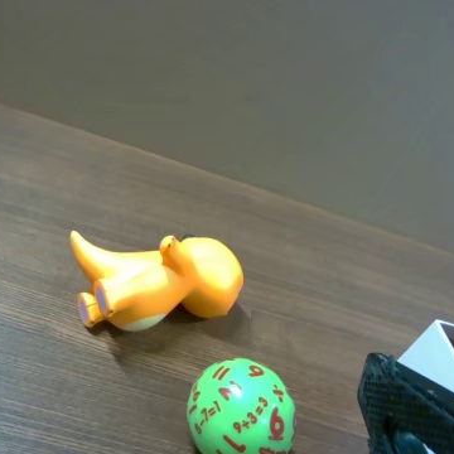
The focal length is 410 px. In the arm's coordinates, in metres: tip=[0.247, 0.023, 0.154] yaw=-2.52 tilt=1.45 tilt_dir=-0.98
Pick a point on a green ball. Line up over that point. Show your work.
Green ball: at (242, 421)
Spot straight below the gripper: below the picture
Gap right in the picture ≈ 0.077 m
Gap up in the picture ≈ 0.067 m
Picture right, in the arm's axes = (cos(yaw), sin(yaw)) = (cos(-2.52), sin(-2.52)) = (-0.813, -0.582)
Picture up, in the arm's axes = (-sin(yaw), cos(yaw)) = (0.582, -0.813)
Move = gap right × picture right + gap up × picture up = 0.077 × (-0.813, -0.582) + 0.067 × (0.582, -0.813) = (-0.024, -0.099) m
Target = tip + move = (0.247, 0.023) + (-0.024, -0.099) = (0.223, -0.076) m
Length of the move = √((-0.024)² + (-0.099)²) = 0.102 m
Lined up to begin with (within 0.02 m)? 0.102 ≥ 0.02, so no
